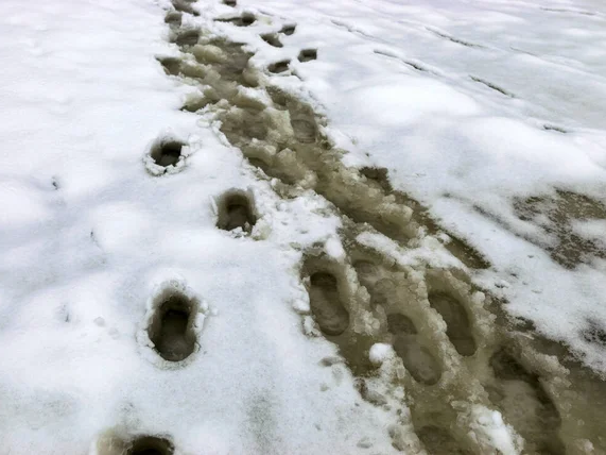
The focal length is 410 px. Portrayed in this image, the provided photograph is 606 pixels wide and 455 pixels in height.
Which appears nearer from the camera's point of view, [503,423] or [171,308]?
[503,423]

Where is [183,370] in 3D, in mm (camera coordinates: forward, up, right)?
(1389, -478, -401)

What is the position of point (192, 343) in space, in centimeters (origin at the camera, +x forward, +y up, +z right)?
(151, -42, -40)

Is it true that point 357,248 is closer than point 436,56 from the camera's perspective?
Yes

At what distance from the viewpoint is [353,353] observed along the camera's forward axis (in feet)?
4.92

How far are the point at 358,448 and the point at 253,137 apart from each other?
5.88ft

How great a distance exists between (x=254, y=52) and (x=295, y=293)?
2422 mm

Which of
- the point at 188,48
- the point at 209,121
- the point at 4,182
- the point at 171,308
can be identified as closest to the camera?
the point at 171,308

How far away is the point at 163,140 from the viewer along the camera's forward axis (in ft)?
7.69

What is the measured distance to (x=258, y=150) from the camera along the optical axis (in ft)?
7.70

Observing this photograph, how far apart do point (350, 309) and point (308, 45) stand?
8.78 ft

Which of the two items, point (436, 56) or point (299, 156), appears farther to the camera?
point (436, 56)

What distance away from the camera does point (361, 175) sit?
2.26 metres

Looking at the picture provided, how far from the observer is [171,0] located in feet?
13.7

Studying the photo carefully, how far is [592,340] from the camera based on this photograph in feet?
5.13

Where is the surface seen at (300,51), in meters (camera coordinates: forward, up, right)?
(3.45, 1.46, -0.02)

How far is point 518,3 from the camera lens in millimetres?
5022

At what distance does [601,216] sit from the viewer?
2043 mm

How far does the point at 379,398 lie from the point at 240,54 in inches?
114

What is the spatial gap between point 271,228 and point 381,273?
1.75 ft

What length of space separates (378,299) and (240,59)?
2.42 metres

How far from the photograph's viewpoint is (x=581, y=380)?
57.3 inches

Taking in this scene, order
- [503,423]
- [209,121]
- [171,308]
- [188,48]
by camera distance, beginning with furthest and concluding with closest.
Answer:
[188,48] > [209,121] > [171,308] > [503,423]
